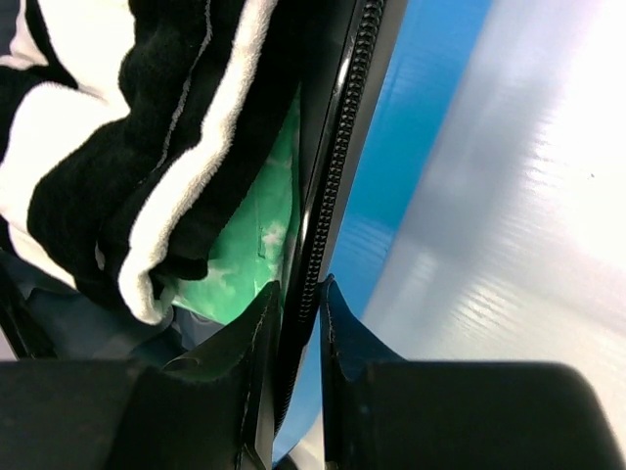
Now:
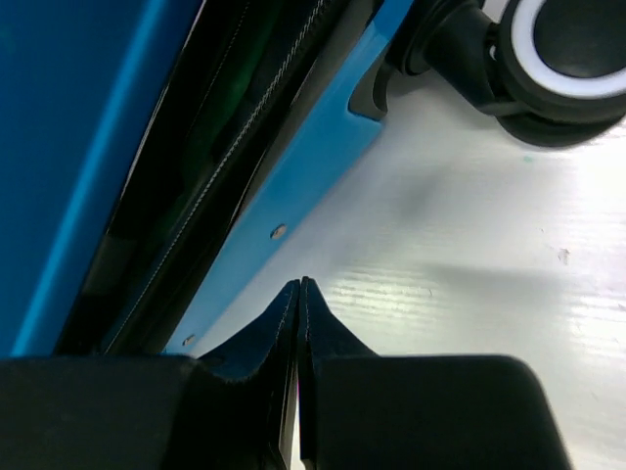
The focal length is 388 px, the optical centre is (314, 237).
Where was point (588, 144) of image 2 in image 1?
out of view
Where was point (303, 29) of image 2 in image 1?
moved
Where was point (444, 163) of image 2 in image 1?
out of view
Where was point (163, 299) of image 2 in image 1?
moved
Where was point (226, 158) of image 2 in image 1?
moved
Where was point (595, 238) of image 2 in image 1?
out of view
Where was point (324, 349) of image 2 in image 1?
on the gripper
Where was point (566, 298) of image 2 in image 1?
out of view
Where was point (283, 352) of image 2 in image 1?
on the gripper
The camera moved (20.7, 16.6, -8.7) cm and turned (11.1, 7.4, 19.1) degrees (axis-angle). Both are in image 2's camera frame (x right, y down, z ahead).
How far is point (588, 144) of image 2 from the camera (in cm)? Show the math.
Match in image 1: out of view, so can't triangulate
Depth by eye ~ 15.9 cm
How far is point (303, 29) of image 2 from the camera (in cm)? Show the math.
Match in image 1: it moved, so can't triangulate
Depth by eye ~ 9.5 cm
